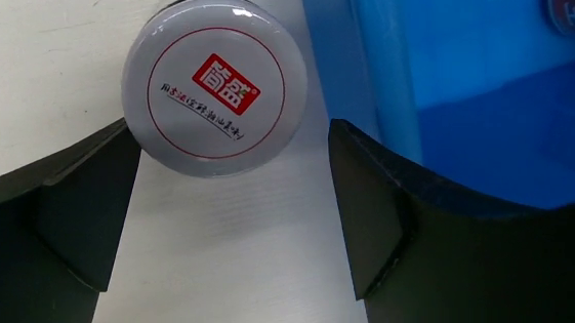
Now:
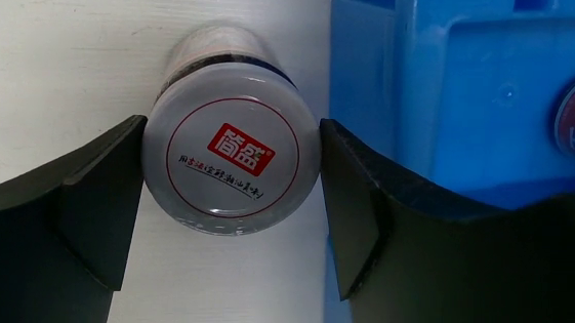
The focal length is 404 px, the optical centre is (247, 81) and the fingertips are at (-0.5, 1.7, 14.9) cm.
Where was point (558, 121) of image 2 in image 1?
out of view
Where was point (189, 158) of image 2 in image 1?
[171, 87]
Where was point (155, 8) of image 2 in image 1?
out of view
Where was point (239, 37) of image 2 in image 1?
out of view
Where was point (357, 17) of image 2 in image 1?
out of view
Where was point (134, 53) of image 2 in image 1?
[102, 25]
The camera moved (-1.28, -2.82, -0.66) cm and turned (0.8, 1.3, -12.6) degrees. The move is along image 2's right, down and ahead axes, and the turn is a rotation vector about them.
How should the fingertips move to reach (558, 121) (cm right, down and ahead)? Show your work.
In image 1: out of view, so can't triangulate
Depth ≈ 24.2 cm
Right of the camera ≈ 18.9 cm
Down from the camera ≈ 2.4 cm
Offset = (right, down, depth) - fingertips = (18.9, 2.4, 24.2) - (-0.5, 1.7, 14.9) = (19.4, 0.7, 9.3) cm
Between the fingers? no
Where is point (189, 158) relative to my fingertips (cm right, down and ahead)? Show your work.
In image 1: (171, 87)
Lens distortion: small
Corrected for the turn = (171, 87) rotated by (-0.8, -1.3, 12.6) degrees = (161, 75)
Disparity in y = 75 - 158 = -83 px
Pixels from centre = 75 - 81 = -6 px
Depth = (focal length × move down - pixels from centre × move ahead) / disparity = (404 × (-2.82) - (-6) × (-0.66)) / (-83) = (-1139.28 - 3.96) / (-83) = -1143.24 / (-83) = 13.8 cm
Right of the camera = (x - centre x) × depth / focal length = (189 - 247) × 13.8 / 404 = -2.0 cm
Down from the camera = (y - centre y) × depth / focal length = (158 - 81) × 13.8 / 404 = 2.6 cm
Offset = (right, down, depth) - fingertips = (-2.0, 2.6, 13.8) - (-0.5, 1.7, 14.9) = (-1.5, 0.9, -1.1) cm
Between the fingers? yes
